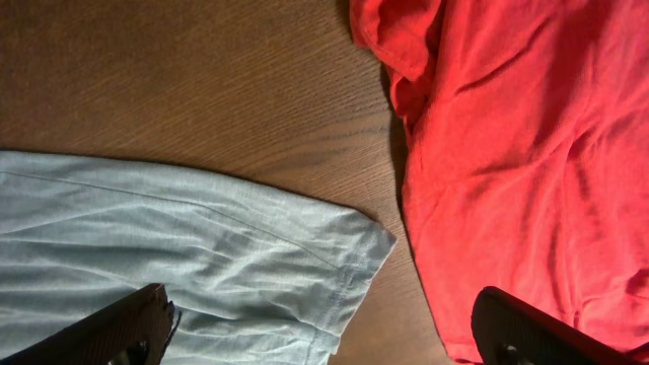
What is the remaining forward travel for the fingers to reach the red T-shirt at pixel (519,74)? I need it in centimeters. Round it.
15 centimetres
What is the up/down distance the TCP must travel in the tool frame to align with the red T-shirt? I need it in centimeters. Round it.
up by 5 centimetres
What's the left-right separation from the fingertips to the red T-shirt? I need it in centimeters. Round it.
right by 13 centimetres
